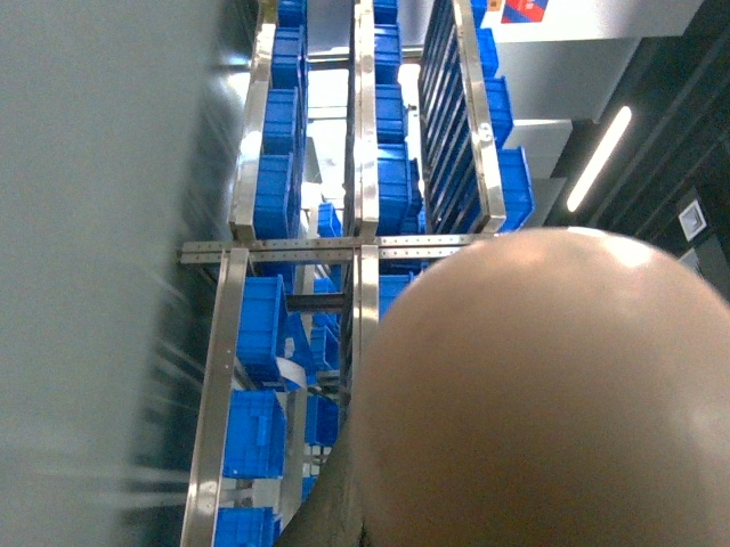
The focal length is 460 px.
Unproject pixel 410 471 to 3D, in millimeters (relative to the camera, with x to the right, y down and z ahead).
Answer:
(6, 29, 71)

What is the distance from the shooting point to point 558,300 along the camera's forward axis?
0.233 feet

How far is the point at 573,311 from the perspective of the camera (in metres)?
0.070

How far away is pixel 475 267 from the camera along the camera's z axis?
0.080m

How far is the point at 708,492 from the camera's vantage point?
6.0 cm

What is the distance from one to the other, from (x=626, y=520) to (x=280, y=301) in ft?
6.059

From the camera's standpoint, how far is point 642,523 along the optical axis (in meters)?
0.061

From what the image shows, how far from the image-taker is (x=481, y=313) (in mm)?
73

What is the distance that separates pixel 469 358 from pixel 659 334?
28mm

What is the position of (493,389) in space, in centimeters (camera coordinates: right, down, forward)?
(1.8, 1.5, 6.8)

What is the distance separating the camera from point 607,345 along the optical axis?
2.62 inches

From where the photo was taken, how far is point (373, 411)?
7.9 centimetres

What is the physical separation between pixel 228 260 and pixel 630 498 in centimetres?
195.6

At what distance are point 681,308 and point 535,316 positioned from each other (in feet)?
0.072

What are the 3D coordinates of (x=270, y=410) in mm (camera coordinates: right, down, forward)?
(-390, 480, 1756)

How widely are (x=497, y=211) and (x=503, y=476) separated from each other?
6.366ft

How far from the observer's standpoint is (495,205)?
1.924 m
